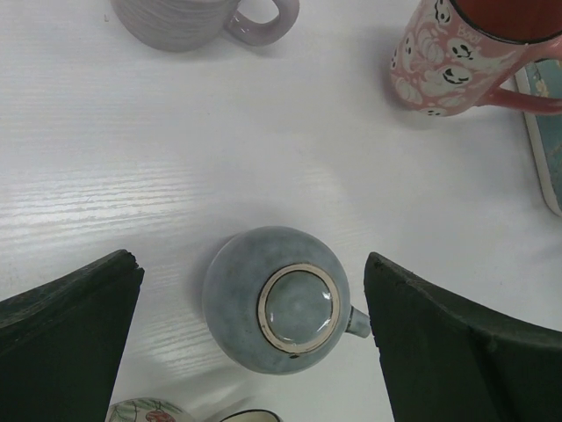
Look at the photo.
Query: If this image were projected onto a thin screen and watched from behind the screen, would the grey mug @ <175, 25> appear to the left or right of the pink ghost-print mug @ <471, 40>?
Result: Right.
Query: Cutting the photo along a vertical line between the grey mug @ <175, 25> and the pink ghost-print mug @ <471, 40>, which half, right or left, would the pink ghost-print mug @ <471, 40> end up in?
Result: Right.
